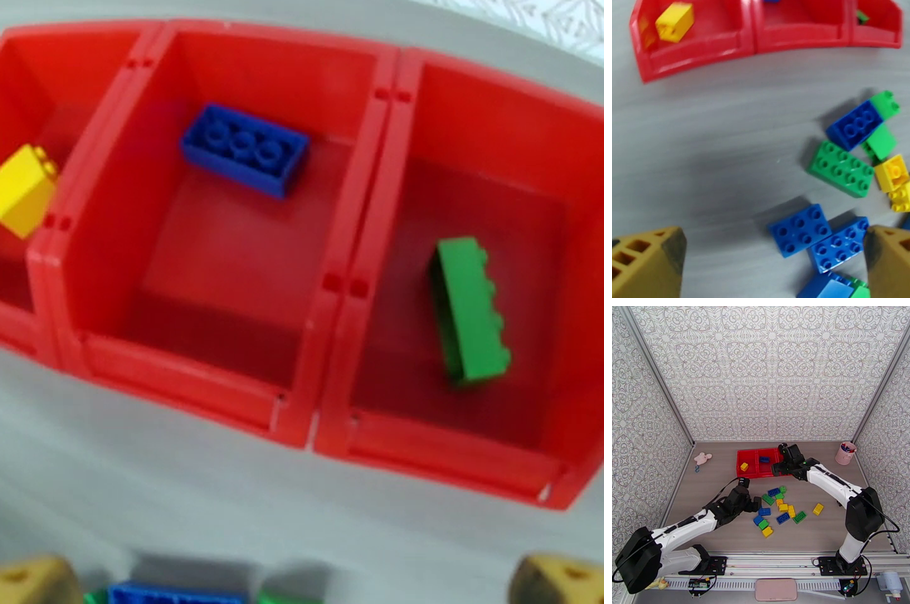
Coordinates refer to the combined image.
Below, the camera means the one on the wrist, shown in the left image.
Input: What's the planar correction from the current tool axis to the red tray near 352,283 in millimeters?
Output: Right 15 millimetres and up 16 millimetres.
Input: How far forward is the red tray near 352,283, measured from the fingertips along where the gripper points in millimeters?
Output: 111 millimetres.
